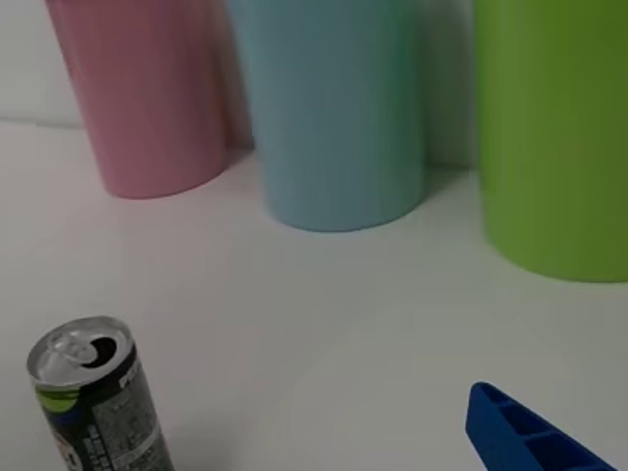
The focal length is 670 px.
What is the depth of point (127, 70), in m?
0.65
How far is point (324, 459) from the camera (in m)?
0.36
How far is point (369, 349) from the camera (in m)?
0.44
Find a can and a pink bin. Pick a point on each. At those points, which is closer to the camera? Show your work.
Can: at (93, 392), depth ≈ 30.5 cm
Pink bin: at (141, 68), depth ≈ 64.8 cm
Depths: 30.5 < 64.8
Answer: can
